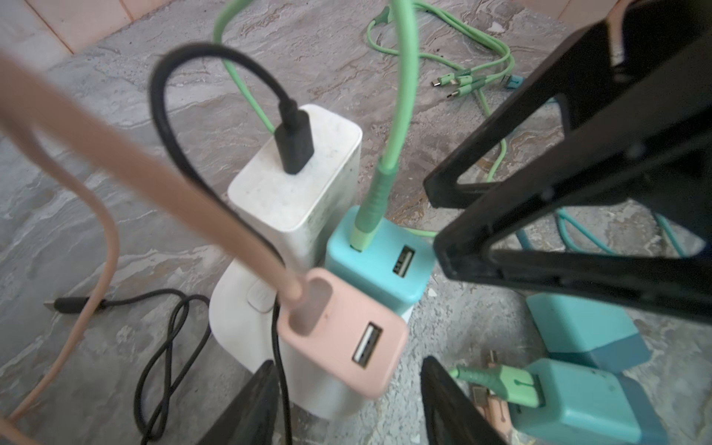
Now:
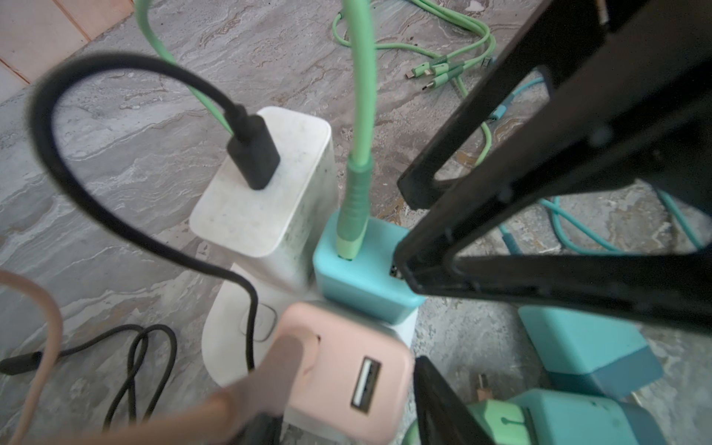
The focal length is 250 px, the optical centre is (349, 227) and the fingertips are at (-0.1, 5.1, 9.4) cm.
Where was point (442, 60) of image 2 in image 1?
[467, 72]
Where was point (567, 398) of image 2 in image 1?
[571, 367]
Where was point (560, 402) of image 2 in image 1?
[565, 369]
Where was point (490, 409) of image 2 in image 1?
[504, 372]
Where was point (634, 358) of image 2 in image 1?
[627, 342]
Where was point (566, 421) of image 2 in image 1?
[570, 385]
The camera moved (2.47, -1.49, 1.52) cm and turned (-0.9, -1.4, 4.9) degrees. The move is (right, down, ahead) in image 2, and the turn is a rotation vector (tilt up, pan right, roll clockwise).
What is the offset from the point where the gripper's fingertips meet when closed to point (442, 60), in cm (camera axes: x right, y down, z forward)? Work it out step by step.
In image 1: (467, 72)
Lens distortion: small
With the camera's turn undone = (467, 72) rotated by (0.9, 1.4, -4.9) degrees = (462, 55)
Shift in x = 462 − 442 = 20 px
Pixels from centre = 462 − 349 = 113 px
Depth = (focal length × move right − pixels from centre × move ahead) / shift = (250 × 2.47 − 113 × 1.52) / 20 = (617.5 − 171.76) / 20 = 445.74 / 20 = 22.3 cm
Right of the camera ≈ 8.3 cm
Down from the camera ≈ -14.0 cm
Offset = (right, down, depth) − fingertips = (8.3, -14.0, 22.3) − (-0.1, 5.1, 9.4) = (8.4, -19.1, 12.9) cm
Would the fingertips close on that exact spot? no
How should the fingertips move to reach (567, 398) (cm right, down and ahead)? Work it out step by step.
In image 1: (571, 367)
Lens distortion: small
With the camera's turn undone = (571, 367) rotated by (0.9, 1.4, -4.9) degrees = (592, 345)
Shift in y = 345 − 398 = -53 px
Pixels from centre = 345 − 227 = 118 px
Depth = (focal length × move down − pixels from centre × move ahead) / shift = (250 × (-1.49) − 118 × 1.52) / (-53) = (-372.5 − 179.36) / (-53) = -551.86 / (-53) = 10.4 cm
Right of the camera ≈ 9.1 cm
Down from the camera ≈ 6.7 cm
Offset = (right, down, depth) − fingertips = (9.1, 6.7, 10.4) − (-0.1, 5.1, 9.4) = (9.2, 1.6, 1.0) cm
Would the fingertips close on that exact spot? no
